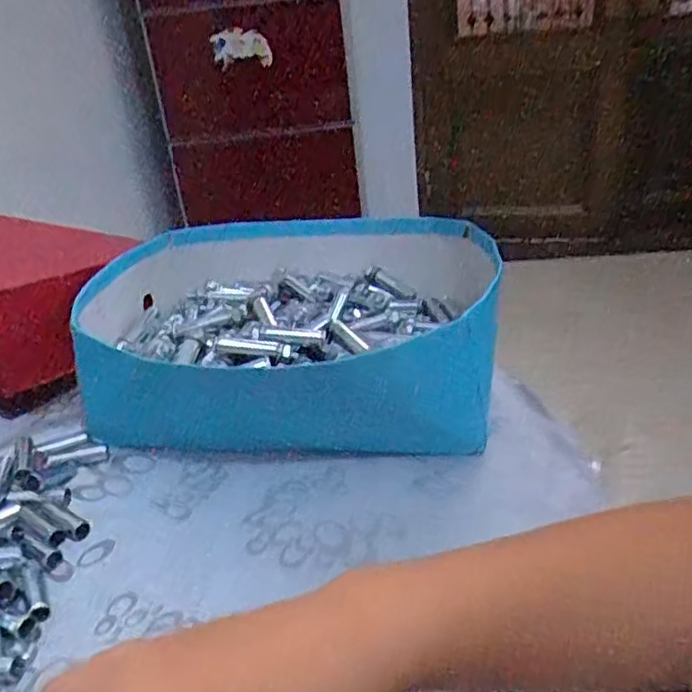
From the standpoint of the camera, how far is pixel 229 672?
236 mm

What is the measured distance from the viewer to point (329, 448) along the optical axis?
0.462 m

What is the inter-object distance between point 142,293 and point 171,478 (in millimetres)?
198

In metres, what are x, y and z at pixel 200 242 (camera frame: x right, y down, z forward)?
(-0.126, -0.090, 0.607)

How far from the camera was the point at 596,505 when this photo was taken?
41.8 cm

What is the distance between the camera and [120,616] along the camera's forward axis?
0.365 meters

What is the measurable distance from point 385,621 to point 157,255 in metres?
0.419

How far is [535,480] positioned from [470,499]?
0.044 m

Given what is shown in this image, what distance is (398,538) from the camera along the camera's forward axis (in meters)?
0.401

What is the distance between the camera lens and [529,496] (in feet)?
1.397

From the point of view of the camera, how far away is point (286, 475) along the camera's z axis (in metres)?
0.452

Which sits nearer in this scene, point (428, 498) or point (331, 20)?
point (428, 498)

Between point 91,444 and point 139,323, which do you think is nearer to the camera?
point 91,444

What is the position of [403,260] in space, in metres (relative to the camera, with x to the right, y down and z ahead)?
(0.050, -0.074, 0.607)

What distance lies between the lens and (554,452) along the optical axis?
452 millimetres

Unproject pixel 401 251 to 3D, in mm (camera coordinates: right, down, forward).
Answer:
(48, -81, 605)

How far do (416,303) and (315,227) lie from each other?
0.367 feet

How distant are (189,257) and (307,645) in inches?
16.56

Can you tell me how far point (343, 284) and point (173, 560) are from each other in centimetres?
29.8

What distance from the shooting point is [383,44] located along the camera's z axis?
72.3 centimetres

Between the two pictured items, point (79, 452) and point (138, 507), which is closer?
point (138, 507)

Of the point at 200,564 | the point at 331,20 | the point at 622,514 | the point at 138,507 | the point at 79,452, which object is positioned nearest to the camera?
the point at 622,514

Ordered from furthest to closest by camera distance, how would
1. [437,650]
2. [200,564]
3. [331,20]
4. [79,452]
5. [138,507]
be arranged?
1. [331,20]
2. [79,452]
3. [138,507]
4. [200,564]
5. [437,650]
